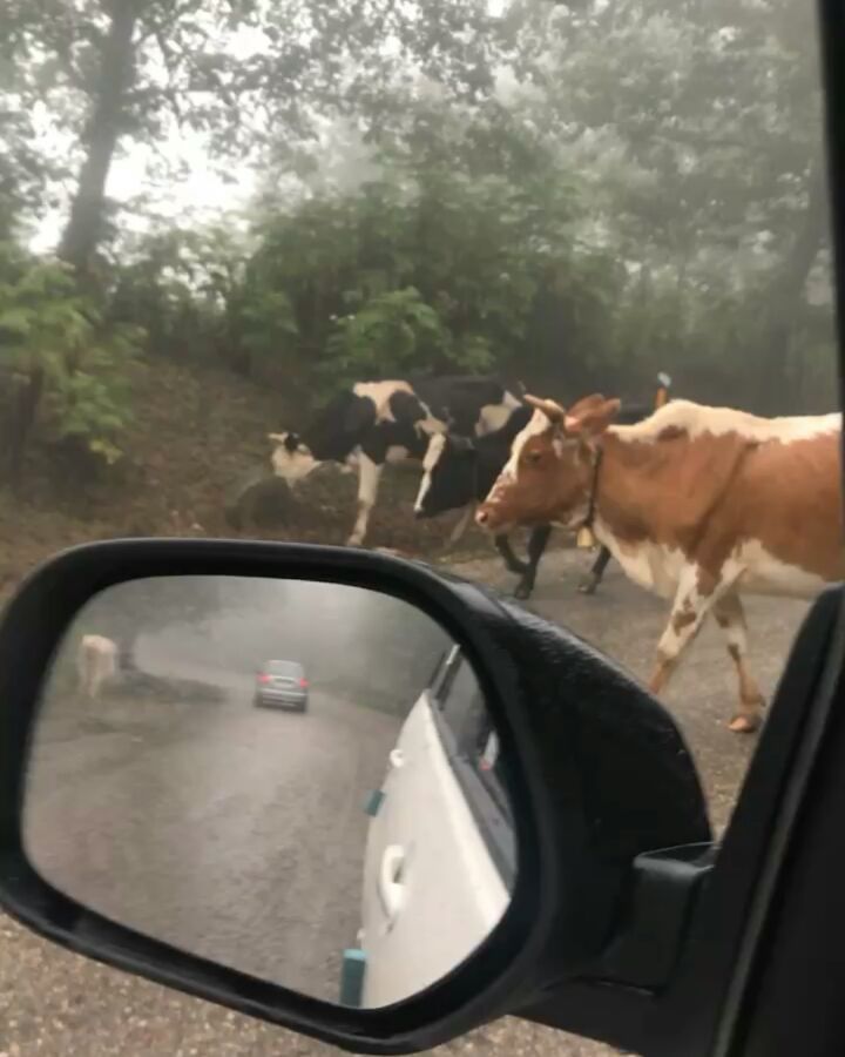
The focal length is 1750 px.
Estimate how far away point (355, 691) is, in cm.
63.6
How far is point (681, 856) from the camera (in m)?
0.547
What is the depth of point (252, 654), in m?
0.692
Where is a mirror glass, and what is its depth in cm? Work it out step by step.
Pixel: (274, 781)
Edges: (45, 686), (513, 883)
Size in the image = √((513 - 45)² + (883 - 686)²) = 508 px
Actual size ≈ 19.6 cm
Depth = focal length · actual size / size in the image = 1750 · 19.6 / 508 = 67.5 cm
